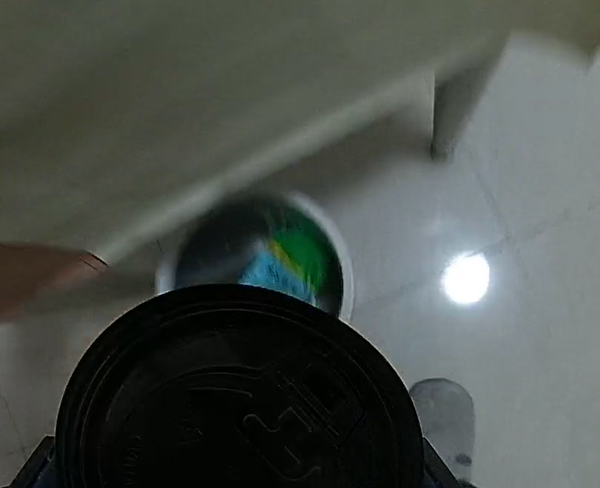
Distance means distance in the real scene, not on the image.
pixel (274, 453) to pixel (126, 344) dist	1.6 inches
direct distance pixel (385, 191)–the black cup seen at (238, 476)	27.5 inches
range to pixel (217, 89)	7.9 inches
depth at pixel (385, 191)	29.6 inches
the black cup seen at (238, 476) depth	3.4 inches
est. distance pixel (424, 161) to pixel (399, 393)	27.5 inches
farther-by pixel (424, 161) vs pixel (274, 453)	25.8 inches
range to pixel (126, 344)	3.7 inches
